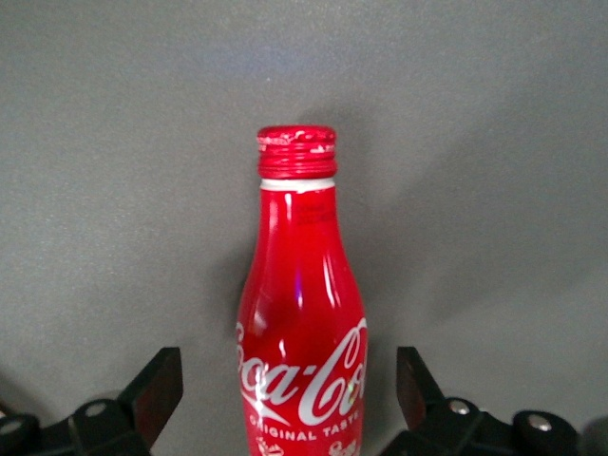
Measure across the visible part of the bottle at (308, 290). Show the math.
Physical size: about 4.1 cm
Opposite edges: (243, 290), (358, 290)
Size in the image = 358 - 243 = 115 px
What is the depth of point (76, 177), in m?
0.149
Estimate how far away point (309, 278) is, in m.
0.119
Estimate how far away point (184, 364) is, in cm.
17.2
